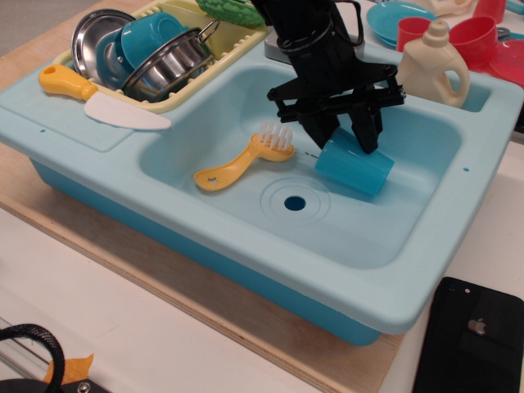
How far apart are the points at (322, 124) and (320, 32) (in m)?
0.086
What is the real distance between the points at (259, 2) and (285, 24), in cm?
2.2
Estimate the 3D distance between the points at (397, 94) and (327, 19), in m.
0.072
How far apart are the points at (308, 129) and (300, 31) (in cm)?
8.6
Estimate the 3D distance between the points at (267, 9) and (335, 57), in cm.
5.9
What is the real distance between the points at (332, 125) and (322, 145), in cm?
2.1
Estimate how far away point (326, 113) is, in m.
0.385
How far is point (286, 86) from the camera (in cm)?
38.7
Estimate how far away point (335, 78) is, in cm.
34.8
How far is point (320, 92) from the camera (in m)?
0.361
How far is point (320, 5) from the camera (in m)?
0.323
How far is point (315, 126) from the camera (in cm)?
38.6
